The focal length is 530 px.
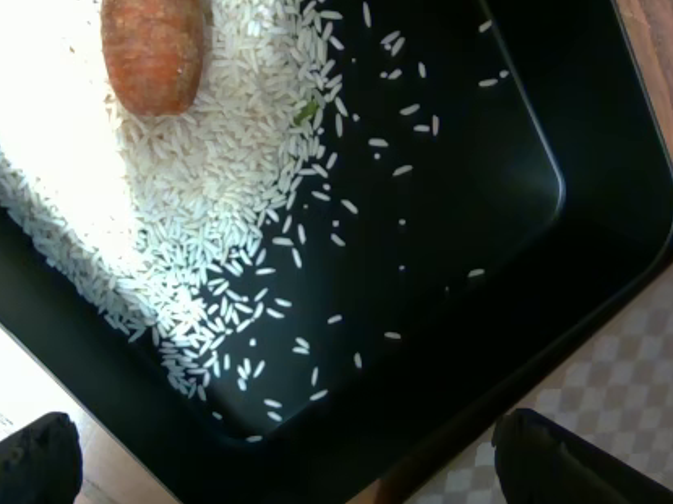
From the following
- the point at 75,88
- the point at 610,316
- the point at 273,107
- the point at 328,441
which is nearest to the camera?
the point at 75,88

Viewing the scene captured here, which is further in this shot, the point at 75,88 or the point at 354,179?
the point at 354,179

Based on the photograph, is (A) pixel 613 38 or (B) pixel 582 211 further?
(B) pixel 582 211

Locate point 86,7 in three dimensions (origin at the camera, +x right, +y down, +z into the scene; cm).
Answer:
(-7.2, -7.0, 14.4)

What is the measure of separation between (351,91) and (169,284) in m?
0.089

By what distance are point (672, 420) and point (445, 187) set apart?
0.598 feet

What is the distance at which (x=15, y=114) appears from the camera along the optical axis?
0.475 ft

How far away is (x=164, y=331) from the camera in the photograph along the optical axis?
7.00 inches

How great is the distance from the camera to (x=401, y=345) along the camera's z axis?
0.690 ft

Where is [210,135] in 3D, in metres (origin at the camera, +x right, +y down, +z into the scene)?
(-0.041, -0.037, 0.166)

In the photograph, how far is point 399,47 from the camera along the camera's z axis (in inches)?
7.07

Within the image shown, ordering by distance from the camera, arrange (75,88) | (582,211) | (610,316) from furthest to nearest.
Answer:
(610,316) → (582,211) → (75,88)

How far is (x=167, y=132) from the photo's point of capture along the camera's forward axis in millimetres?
161

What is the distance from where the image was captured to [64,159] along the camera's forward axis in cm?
15.2

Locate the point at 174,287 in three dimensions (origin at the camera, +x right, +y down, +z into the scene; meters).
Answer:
(-0.055, 0.012, 0.175)

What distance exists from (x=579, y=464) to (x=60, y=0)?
16.4 centimetres

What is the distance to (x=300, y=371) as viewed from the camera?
20.0 cm

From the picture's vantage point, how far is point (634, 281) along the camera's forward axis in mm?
186

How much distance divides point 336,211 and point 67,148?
0.090m

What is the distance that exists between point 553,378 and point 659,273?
0.215ft

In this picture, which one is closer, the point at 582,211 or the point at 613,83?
the point at 613,83

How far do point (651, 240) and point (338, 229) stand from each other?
10.6cm

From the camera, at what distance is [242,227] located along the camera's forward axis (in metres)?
0.177
